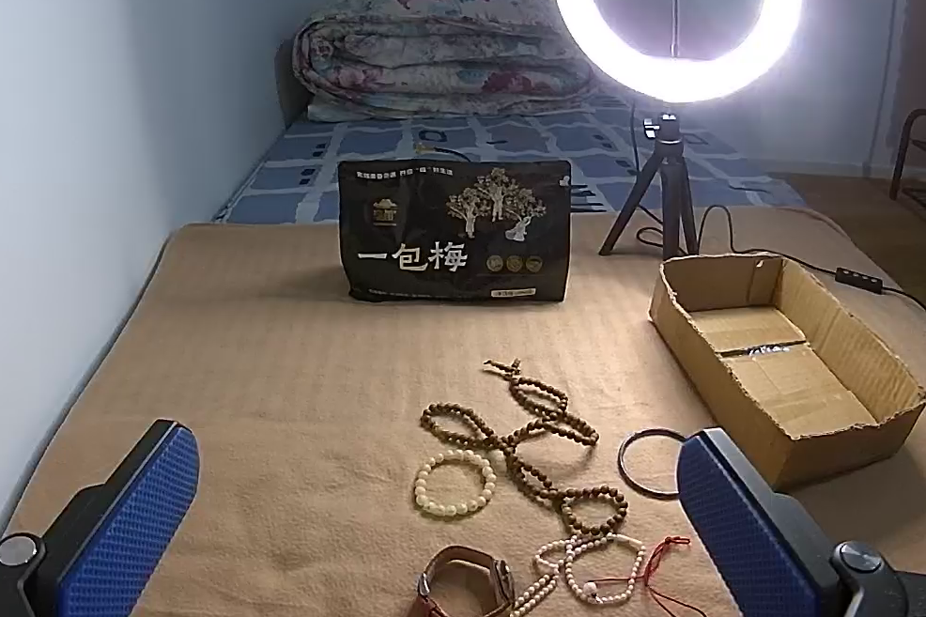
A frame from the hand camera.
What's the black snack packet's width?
14.2 centimeters
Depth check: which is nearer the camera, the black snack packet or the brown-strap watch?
the brown-strap watch
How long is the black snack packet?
23.4 centimeters
